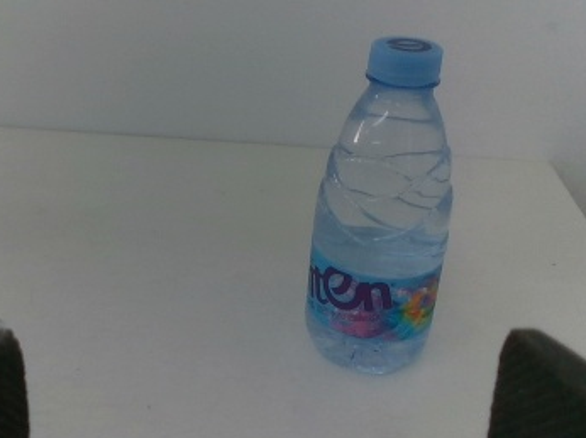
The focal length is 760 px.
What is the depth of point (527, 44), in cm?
59.5
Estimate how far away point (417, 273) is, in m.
0.359
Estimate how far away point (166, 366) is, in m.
0.389
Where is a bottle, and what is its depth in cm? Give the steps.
Location: (380, 235)
Opposite edges: (363, 370), (405, 38)
Apparent size = √((405 - 363)² + (370 - 38)²) = 335 px
Real size ≈ 16.4 cm
Depth = focal length × real size / apparent size = 760 × 16.4 / 335 = 37.2 cm
